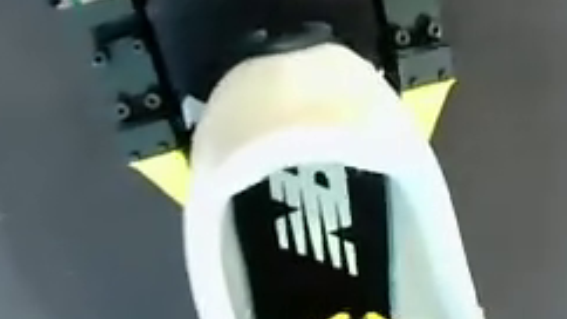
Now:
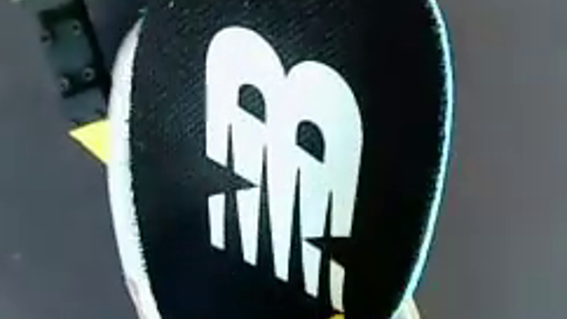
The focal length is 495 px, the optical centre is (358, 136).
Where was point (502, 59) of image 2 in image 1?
out of view
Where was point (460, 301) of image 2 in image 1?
out of view
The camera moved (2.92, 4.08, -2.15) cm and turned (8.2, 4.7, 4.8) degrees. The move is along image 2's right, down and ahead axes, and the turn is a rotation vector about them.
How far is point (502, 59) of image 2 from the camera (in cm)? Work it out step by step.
Same point in image 1: out of view, so can't triangulate
Depth by eye ≈ 28.1 cm
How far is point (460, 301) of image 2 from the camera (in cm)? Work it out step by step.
Same point in image 1: out of view, so can't triangulate
Depth by eye ≈ 27.1 cm
